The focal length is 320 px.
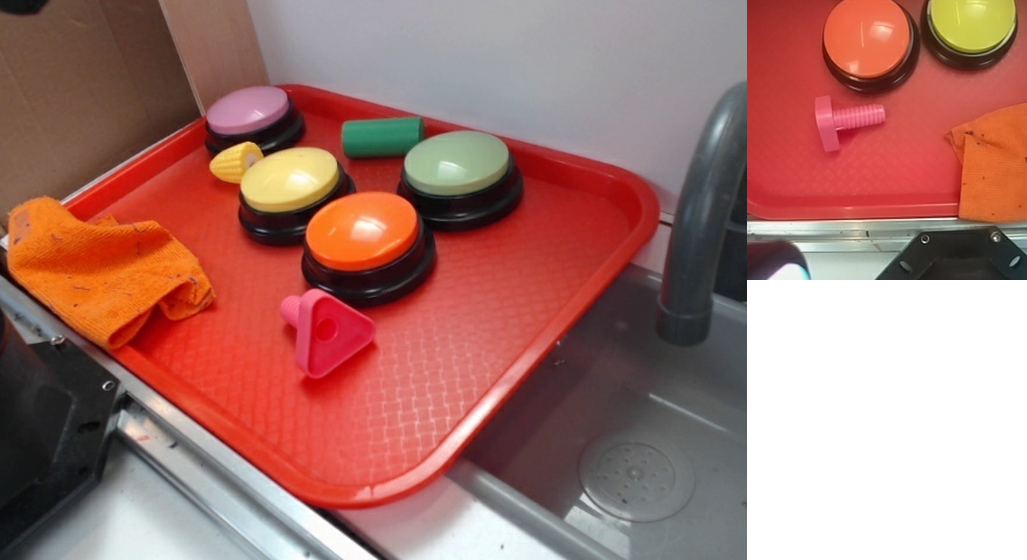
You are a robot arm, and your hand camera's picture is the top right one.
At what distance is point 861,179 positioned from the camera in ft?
0.973

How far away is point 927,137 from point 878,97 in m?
0.058

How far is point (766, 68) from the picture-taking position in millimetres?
318

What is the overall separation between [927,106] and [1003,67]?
0.081 m

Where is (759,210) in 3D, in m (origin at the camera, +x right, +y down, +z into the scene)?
(-0.112, 0.062, 0.293)

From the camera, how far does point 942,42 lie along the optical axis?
0.909ft

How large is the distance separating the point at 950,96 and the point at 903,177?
0.280 feet

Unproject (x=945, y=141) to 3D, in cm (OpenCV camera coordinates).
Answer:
(5.3, 0.1, 28.9)

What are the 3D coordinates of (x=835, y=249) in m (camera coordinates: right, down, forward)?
(-0.047, 0.098, 0.290)

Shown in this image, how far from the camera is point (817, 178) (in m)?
0.302

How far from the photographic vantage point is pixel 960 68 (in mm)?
288

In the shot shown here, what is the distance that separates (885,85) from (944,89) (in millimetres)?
54

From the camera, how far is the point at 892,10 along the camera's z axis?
0.898 feet

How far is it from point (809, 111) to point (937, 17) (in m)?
0.145

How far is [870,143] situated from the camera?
0.298 metres

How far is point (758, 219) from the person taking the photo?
12.03 inches

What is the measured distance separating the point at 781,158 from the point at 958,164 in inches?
6.44

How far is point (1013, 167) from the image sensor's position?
0.268 m
